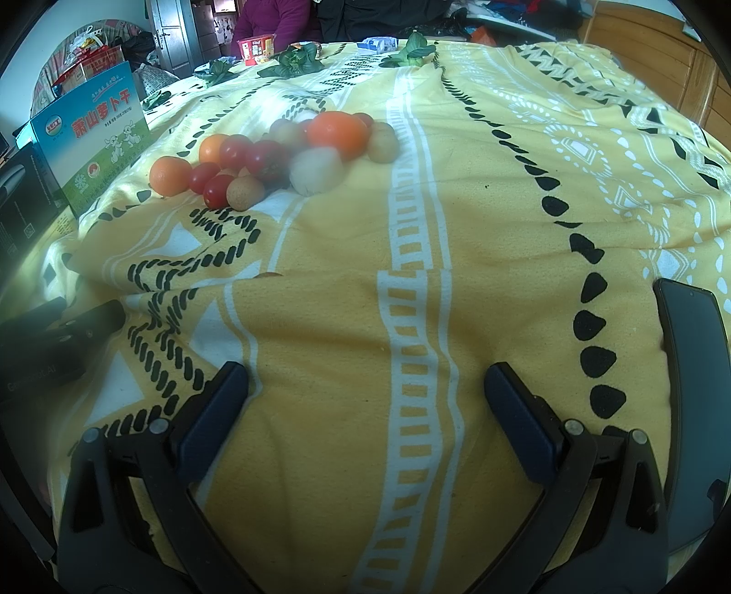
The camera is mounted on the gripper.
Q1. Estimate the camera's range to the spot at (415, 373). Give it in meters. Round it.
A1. Looks like 0.09 meters.

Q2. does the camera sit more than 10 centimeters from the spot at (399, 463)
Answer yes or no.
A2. No

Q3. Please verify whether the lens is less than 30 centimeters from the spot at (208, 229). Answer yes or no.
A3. Yes

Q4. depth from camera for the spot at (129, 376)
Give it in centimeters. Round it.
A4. Looks like 9 centimeters.

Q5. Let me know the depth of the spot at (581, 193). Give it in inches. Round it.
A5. About 5 inches.

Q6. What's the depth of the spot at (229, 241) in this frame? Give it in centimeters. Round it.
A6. Somewhere near 14 centimeters.

